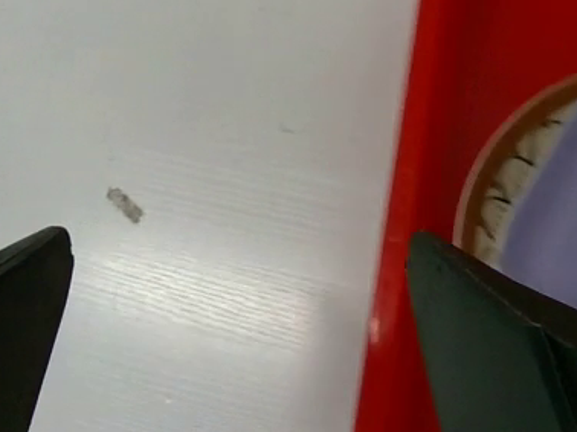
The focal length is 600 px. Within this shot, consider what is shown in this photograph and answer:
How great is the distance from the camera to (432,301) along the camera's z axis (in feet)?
0.428

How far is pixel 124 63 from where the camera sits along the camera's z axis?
402mm

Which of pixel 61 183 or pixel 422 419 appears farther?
pixel 61 183

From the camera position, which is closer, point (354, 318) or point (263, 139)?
point (354, 318)

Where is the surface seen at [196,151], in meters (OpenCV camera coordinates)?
(-0.059, -0.041, 0.381)

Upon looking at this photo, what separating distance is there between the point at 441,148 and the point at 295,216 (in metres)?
0.093

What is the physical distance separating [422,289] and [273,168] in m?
0.238

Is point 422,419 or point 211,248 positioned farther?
point 211,248

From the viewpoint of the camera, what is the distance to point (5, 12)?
1.411 feet

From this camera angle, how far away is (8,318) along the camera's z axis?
11.1cm

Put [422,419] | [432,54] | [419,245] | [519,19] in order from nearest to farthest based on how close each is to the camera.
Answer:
[419,245] < [432,54] < [422,419] < [519,19]

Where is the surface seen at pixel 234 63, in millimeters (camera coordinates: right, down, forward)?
(-36, -100, 387)

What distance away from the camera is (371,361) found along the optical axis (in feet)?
0.870

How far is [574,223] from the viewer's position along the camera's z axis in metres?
0.284

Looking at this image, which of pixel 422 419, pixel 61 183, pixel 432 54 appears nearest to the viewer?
pixel 432 54

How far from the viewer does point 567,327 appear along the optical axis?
8.9 cm

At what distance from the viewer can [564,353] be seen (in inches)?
3.09

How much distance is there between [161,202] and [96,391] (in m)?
0.121

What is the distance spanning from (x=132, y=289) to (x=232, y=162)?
10.1cm

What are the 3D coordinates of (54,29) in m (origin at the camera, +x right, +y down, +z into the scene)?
(-0.171, -0.136, 0.419)

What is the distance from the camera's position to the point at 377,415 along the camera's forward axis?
26.1 cm

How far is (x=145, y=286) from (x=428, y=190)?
0.596 ft

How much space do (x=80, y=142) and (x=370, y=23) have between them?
208 mm
